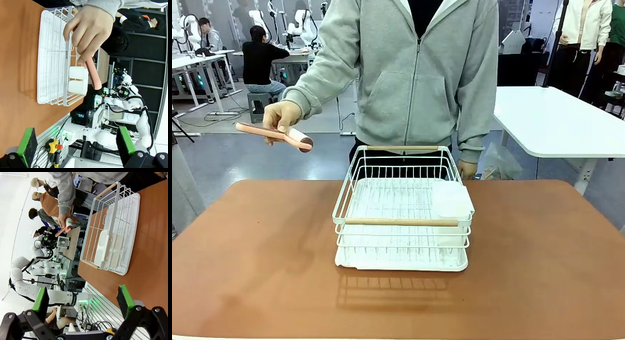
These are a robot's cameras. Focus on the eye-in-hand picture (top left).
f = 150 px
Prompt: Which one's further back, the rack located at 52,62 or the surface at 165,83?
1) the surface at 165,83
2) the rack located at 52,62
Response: 1

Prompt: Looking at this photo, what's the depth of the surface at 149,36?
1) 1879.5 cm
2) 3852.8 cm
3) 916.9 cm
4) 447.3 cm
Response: 4

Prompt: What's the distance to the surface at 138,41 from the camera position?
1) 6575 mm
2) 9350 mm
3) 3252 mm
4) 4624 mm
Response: 4

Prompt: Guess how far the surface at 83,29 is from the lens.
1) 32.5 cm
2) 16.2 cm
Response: 1

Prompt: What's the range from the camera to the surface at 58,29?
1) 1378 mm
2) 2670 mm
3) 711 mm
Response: 3

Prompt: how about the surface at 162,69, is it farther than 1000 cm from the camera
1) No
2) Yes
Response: 1

